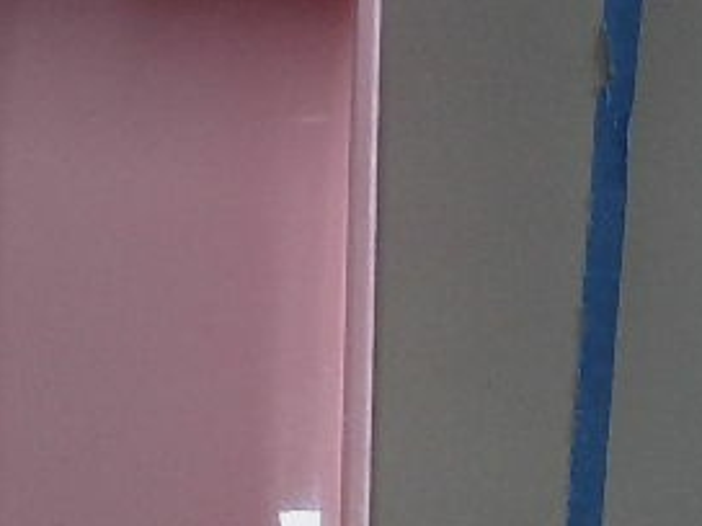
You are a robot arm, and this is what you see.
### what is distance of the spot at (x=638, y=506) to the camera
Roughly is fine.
34cm

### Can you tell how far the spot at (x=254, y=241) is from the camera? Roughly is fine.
34cm

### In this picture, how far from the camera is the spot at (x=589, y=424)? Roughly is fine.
34cm

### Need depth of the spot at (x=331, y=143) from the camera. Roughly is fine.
33cm

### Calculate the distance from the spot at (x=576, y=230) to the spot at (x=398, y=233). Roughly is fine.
5cm

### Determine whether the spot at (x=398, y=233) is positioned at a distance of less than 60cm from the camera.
Yes

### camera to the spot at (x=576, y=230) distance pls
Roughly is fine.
33cm

